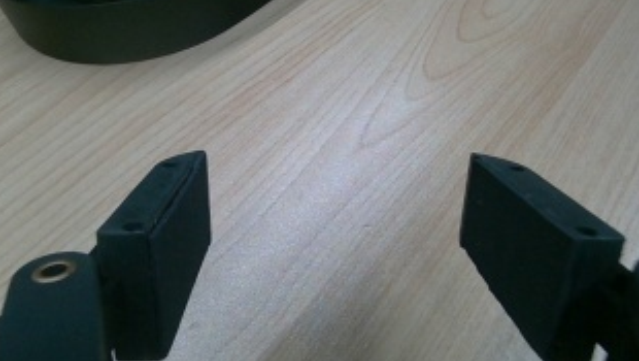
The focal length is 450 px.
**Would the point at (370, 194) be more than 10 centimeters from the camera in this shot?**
yes

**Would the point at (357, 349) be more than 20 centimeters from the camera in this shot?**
no

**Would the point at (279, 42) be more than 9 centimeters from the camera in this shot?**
yes

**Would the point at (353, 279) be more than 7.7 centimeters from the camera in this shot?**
yes

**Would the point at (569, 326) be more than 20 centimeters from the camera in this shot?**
no

